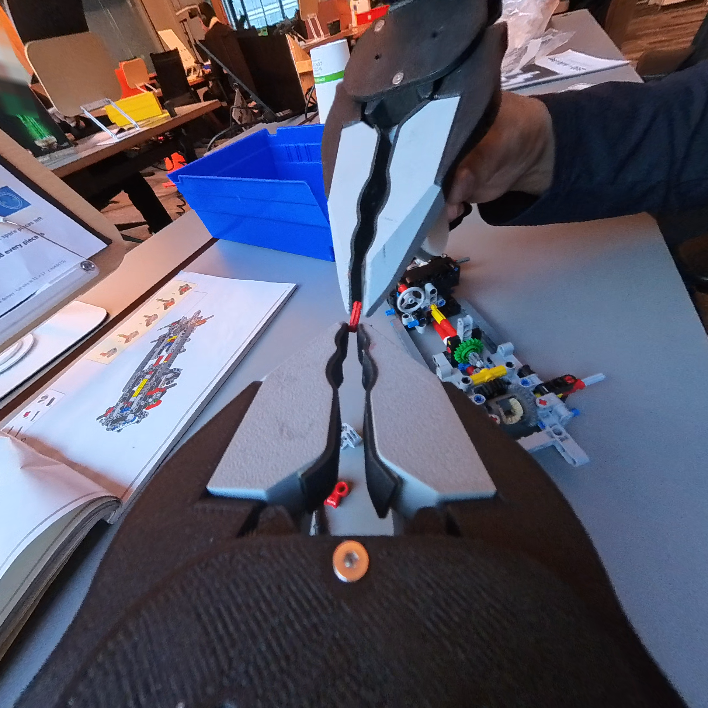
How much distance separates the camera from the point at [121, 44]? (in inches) about 192.6 inches
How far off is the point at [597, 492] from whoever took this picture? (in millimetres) about 168 millimetres
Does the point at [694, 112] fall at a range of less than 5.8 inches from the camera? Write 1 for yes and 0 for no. 0
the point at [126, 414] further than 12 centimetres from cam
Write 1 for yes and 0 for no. 1
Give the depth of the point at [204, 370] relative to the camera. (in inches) about 11.3 inches
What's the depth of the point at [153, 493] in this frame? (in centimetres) about 6.4 centimetres
